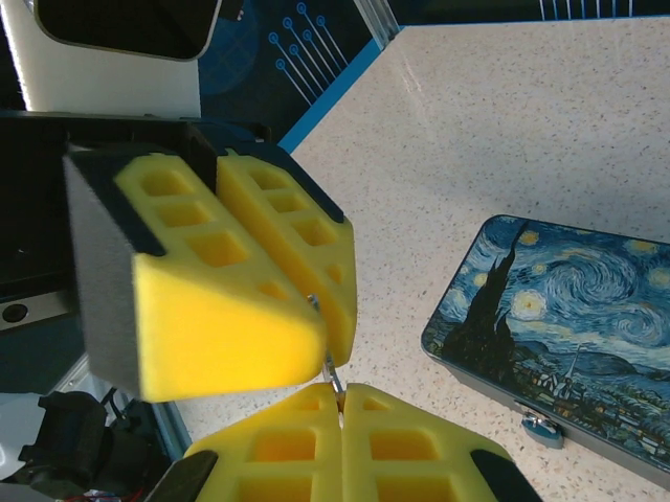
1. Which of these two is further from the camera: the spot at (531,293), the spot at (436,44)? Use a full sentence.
Between the spot at (531,293) and the spot at (436,44), the object deeper in the scene is the spot at (436,44).
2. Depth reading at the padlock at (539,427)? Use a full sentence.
In this image, the depth of the padlock at (539,427) is roughly 27.4 cm.
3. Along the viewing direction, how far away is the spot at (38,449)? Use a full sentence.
The camera sees the spot at (38,449) at a depth of 37.0 cm.
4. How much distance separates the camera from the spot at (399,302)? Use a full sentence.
The spot at (399,302) lies at roughly 42.7 cm from the camera.
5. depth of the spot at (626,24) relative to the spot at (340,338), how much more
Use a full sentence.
The spot at (626,24) sits deeper in the scene than the spot at (340,338), by 37.5 cm.
